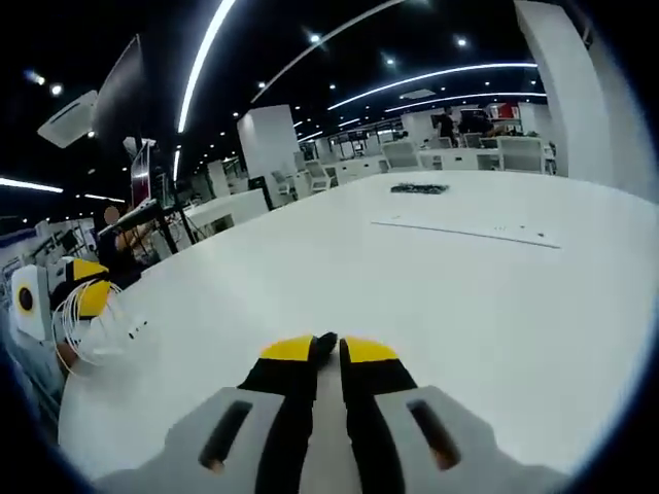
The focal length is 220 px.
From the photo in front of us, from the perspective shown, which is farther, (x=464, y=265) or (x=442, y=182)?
(x=442, y=182)

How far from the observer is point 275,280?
0.808ft

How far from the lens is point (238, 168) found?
16.513 ft

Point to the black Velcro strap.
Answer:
(325, 346)

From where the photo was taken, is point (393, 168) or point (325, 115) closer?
point (393, 168)

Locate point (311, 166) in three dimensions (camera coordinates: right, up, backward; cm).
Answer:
(-27.6, 129.2, -339.9)

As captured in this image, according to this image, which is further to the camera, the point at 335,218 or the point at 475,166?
the point at 475,166

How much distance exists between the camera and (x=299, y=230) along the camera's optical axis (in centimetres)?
40.9

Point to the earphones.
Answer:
[84, 327]

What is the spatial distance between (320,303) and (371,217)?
0.748ft

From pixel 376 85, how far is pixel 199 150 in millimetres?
4735

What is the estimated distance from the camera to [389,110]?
16.664 feet

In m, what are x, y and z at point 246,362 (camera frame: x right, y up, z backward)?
(-0.061, -0.088, -0.136)

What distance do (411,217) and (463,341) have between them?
252mm

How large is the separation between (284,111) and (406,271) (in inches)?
209.54

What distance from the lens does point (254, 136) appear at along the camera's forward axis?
4128 mm

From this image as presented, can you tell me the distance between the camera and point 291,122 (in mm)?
4466

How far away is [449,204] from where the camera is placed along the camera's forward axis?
352 mm

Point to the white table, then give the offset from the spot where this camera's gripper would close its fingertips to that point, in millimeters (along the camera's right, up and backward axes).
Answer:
(484, 298), offset (113, 12, -8)

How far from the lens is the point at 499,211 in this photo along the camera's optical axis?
0.894 ft
